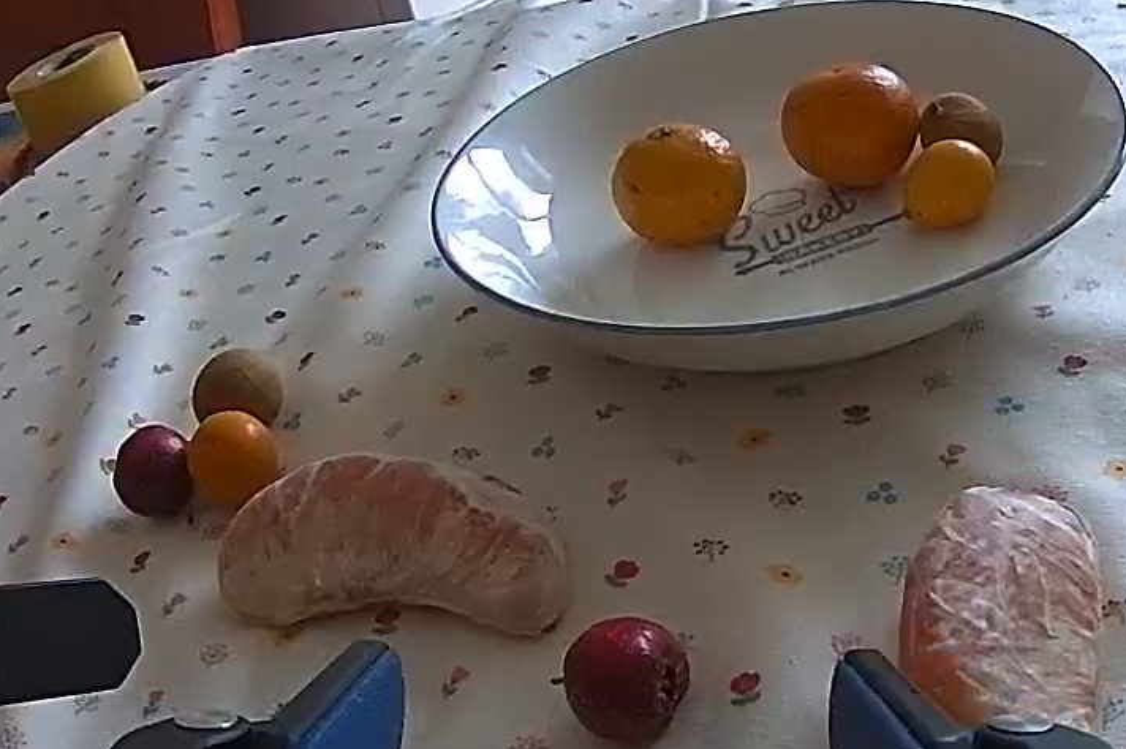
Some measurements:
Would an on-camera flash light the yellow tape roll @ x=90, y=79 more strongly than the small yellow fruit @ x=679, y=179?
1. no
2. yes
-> 1.
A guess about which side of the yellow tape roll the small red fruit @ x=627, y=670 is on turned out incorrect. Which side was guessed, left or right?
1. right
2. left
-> 2.
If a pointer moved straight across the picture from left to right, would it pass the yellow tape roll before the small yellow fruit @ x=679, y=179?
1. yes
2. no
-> 1.
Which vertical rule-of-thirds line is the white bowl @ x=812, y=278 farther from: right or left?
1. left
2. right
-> 1.
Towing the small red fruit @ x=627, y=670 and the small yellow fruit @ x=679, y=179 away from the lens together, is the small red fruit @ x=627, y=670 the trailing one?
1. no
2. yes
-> 2.
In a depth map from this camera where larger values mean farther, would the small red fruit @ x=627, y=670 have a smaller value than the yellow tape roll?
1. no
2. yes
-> 2.
